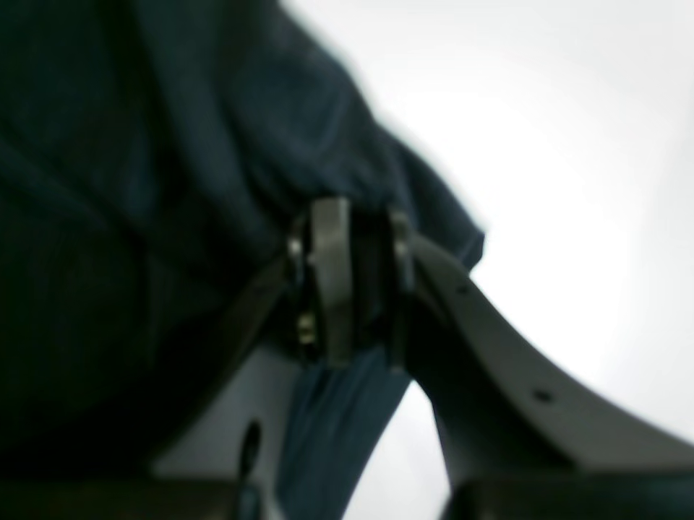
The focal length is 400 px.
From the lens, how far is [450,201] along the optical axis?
0.130 m

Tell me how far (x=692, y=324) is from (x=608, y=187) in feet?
0.258

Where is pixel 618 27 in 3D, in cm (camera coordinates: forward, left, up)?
(17.0, -12.1, 10.3)

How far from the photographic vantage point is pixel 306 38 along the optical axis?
0.392 feet

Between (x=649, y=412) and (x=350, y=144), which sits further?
(x=649, y=412)

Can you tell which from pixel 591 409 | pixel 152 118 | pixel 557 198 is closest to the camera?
pixel 591 409

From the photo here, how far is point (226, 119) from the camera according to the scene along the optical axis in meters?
0.114

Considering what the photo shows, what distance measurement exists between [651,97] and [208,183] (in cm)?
19.6

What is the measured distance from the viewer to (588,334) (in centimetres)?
15.4

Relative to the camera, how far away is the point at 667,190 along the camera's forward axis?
0.174 meters

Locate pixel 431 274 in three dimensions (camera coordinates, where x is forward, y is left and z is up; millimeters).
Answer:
(87, -19, -3)

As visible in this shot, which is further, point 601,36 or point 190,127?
point 601,36

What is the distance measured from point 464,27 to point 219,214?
0.369 feet

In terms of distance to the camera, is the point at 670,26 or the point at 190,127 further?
the point at 670,26

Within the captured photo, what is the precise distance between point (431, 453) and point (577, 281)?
88 millimetres

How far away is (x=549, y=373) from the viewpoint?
59mm

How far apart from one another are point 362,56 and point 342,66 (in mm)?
14

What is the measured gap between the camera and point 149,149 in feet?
0.360

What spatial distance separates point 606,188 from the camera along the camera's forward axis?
0.531 ft

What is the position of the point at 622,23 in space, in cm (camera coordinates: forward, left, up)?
(17.1, -12.3, 10.6)

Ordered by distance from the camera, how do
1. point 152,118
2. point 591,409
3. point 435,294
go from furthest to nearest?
point 152,118, point 435,294, point 591,409

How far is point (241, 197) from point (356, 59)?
0.061 m

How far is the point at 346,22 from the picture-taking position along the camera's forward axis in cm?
13.1
